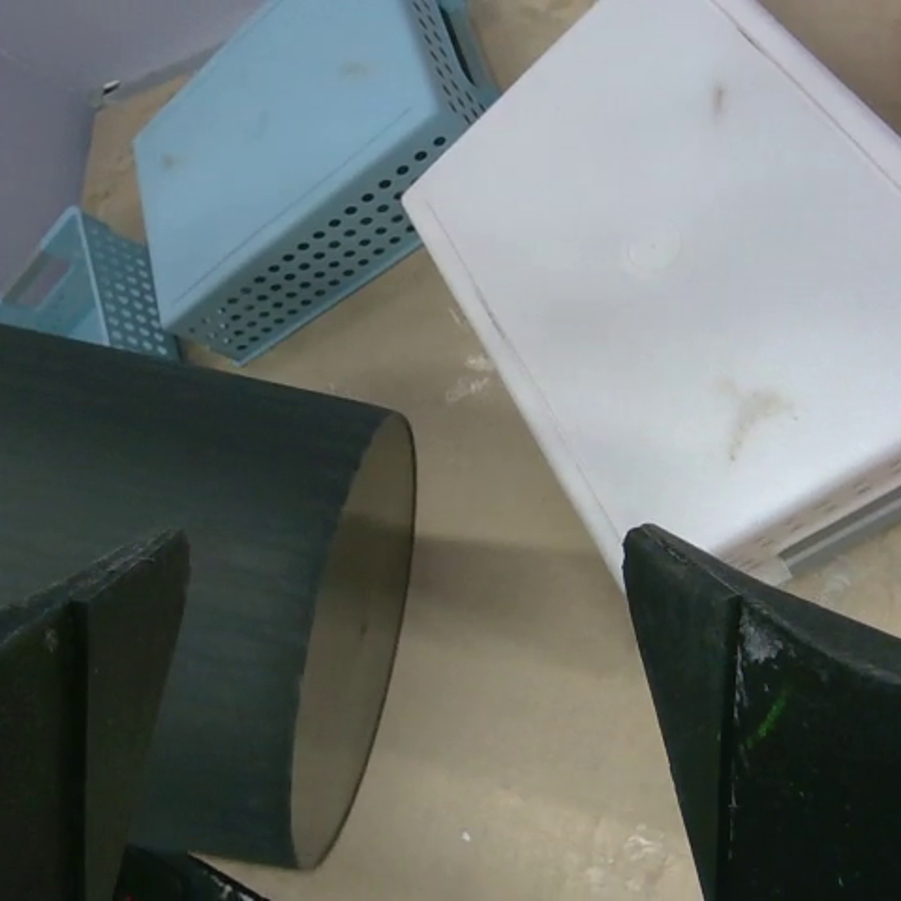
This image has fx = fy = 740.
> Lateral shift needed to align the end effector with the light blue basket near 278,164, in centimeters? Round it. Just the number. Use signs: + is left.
+9
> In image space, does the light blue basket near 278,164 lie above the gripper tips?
yes
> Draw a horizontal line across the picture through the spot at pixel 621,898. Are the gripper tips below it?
no
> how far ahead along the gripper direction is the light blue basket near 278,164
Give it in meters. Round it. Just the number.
0.39
